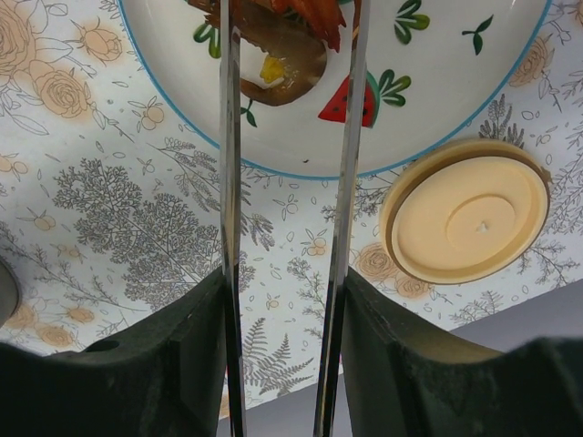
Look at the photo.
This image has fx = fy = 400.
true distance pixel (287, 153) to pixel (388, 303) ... 15.1 centimetres
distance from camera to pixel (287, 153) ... 23.5 centimetres
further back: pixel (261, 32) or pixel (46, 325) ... pixel (46, 325)
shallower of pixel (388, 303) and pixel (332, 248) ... pixel (388, 303)
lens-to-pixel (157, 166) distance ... 25.1 centimetres
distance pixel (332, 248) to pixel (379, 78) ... 12.8 centimetres
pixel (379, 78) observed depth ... 21.9 centimetres
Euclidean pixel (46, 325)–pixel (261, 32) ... 30.0 centimetres
